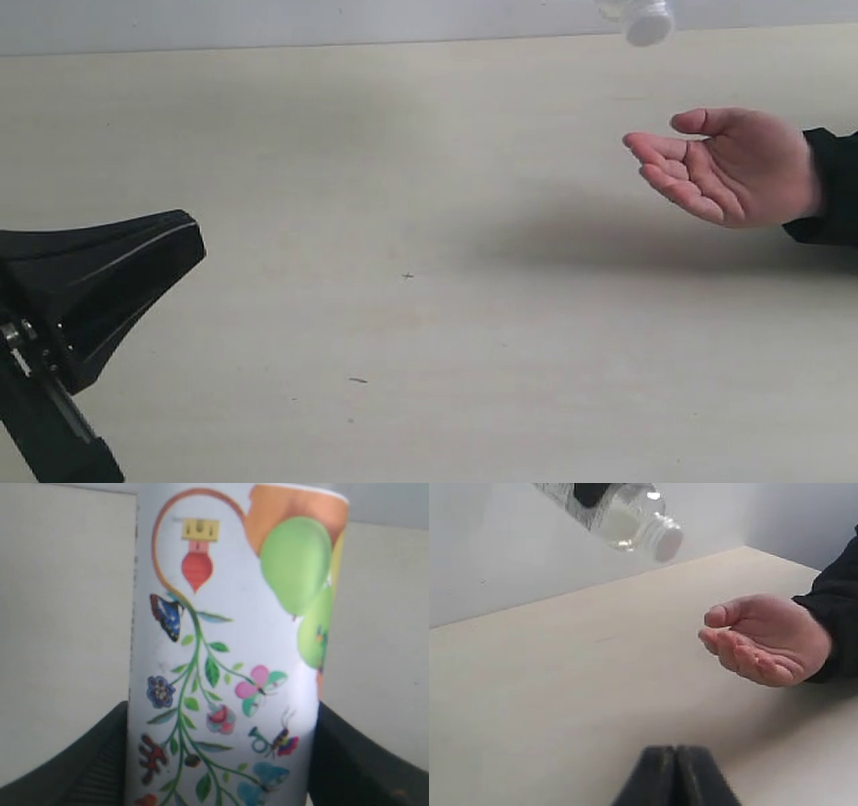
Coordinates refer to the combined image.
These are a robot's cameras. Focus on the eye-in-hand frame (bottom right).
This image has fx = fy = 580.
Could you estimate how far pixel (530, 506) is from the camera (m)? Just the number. 0.725
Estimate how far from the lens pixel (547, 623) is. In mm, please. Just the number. 730
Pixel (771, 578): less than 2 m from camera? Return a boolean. true
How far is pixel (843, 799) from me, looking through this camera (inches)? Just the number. 18.4
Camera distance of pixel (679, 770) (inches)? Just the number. 4.1
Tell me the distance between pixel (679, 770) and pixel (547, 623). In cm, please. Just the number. 64.1
